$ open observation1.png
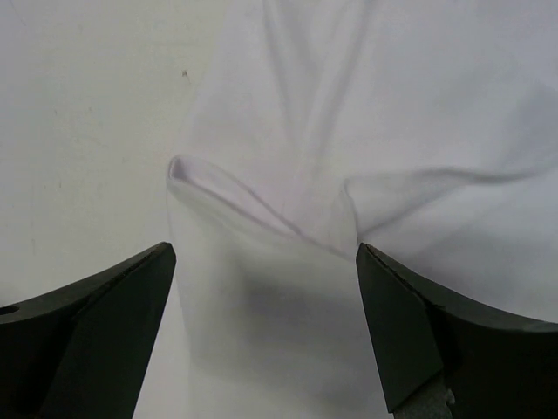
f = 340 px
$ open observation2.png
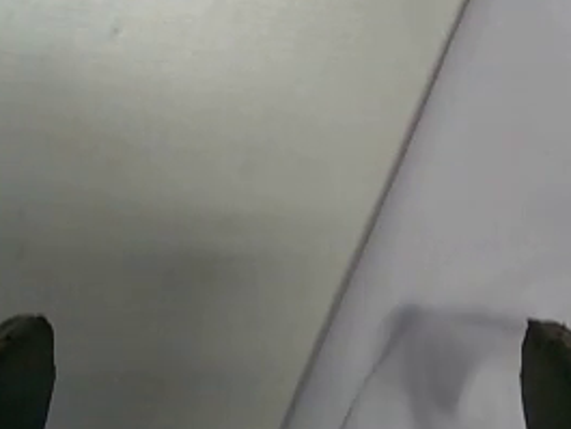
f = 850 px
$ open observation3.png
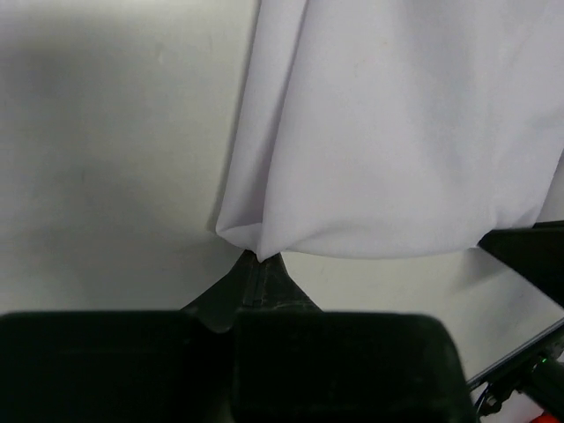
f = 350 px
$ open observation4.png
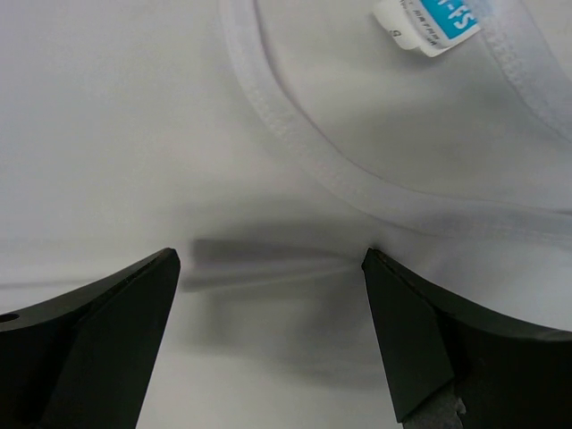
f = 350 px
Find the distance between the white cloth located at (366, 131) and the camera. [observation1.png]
roughly 19.5 centimeters
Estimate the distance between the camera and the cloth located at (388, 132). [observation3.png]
roughly 15.4 centimeters
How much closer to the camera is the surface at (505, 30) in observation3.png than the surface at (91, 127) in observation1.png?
10.1 centimeters
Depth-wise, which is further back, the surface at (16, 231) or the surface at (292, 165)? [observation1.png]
the surface at (16, 231)
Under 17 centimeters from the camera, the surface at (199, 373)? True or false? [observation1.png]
false
